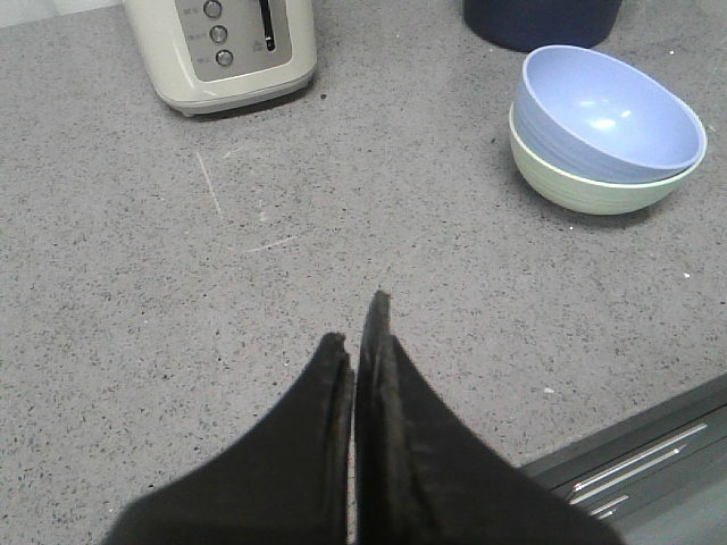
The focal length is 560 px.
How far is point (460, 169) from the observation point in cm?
45.5

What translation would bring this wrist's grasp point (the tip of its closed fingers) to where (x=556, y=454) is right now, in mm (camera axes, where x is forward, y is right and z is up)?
(192, 105, -79)

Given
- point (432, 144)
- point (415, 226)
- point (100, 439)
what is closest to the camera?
point (100, 439)

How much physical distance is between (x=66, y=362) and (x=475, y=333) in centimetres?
25.8

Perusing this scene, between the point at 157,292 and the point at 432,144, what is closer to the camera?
the point at 157,292

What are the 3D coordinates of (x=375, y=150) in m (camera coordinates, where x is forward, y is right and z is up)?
(0.474, 0.010, 0.084)

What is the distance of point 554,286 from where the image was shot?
37.9 centimetres

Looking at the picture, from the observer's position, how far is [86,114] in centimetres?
51.8

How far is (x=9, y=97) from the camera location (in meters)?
0.538

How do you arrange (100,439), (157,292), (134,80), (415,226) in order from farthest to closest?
1. (134,80)
2. (415,226)
3. (157,292)
4. (100,439)

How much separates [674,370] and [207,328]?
0.950 ft

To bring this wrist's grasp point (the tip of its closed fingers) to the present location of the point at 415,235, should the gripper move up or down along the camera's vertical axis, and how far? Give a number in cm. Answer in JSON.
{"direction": "up", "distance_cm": 4.3}

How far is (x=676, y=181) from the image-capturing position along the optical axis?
1.193 ft

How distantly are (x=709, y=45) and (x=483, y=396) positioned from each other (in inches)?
17.97

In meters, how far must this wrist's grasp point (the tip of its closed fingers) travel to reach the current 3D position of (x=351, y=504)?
0.190

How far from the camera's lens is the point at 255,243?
16.20 inches

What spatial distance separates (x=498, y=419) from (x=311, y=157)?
259 millimetres

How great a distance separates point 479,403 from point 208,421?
6.22 inches

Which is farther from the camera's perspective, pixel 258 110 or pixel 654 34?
pixel 654 34

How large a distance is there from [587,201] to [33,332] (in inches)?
14.82

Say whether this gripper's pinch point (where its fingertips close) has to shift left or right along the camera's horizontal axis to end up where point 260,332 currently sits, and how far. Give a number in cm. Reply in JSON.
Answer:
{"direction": "left", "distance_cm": 6.7}

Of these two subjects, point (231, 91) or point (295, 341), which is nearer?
point (295, 341)

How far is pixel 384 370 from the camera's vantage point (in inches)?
3.73

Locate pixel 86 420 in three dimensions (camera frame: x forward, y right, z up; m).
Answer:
(0.329, -0.161, -0.100)

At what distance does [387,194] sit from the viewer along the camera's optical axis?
0.439 metres

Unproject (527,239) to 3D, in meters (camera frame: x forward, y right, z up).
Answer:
(0.406, 0.118, 0.008)

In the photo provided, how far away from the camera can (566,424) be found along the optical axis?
1.045ft
